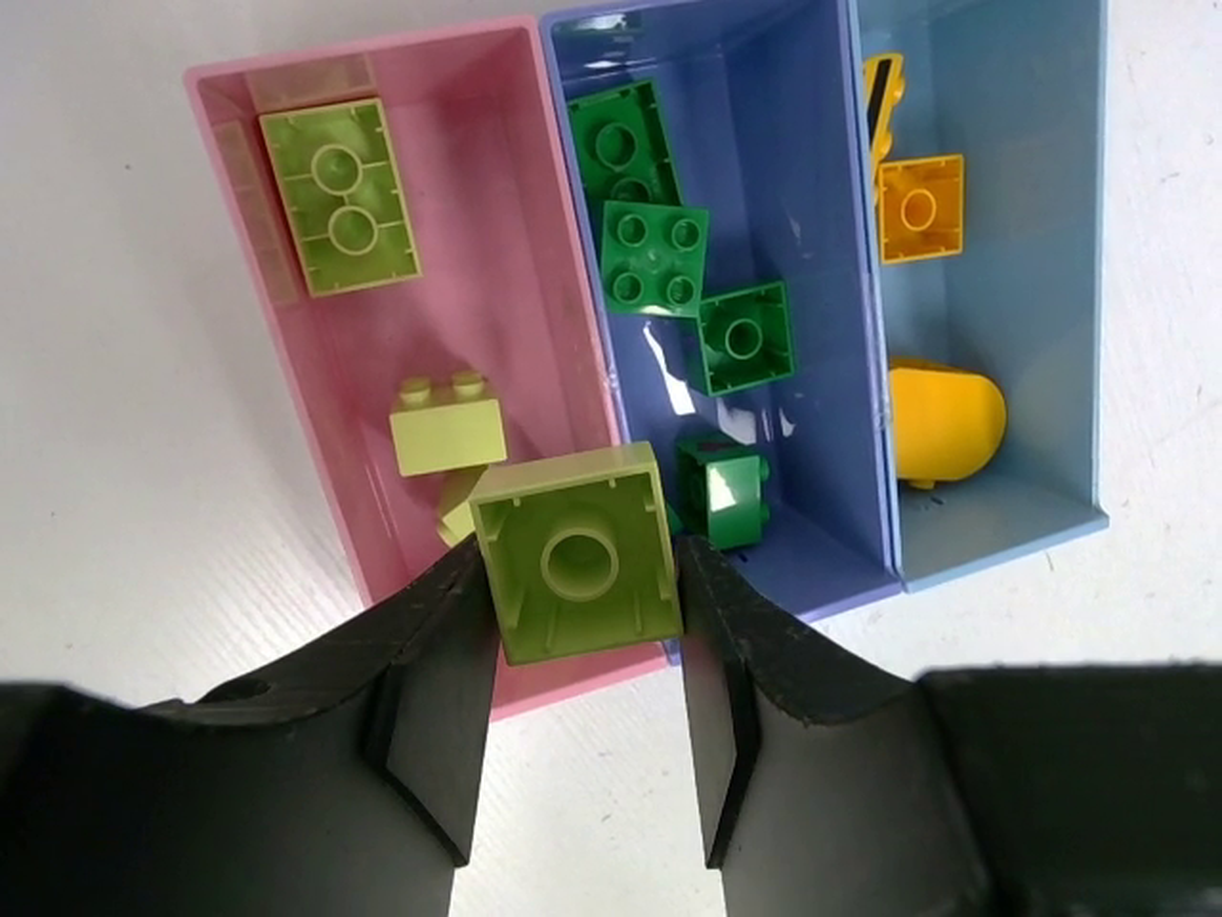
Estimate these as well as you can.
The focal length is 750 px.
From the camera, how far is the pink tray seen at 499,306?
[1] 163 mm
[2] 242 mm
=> 2
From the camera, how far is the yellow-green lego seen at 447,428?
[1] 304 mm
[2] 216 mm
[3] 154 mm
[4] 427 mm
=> 2
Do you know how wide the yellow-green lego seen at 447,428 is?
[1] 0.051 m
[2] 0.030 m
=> 2
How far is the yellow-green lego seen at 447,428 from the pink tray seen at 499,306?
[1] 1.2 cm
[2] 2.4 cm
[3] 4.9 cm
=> 3
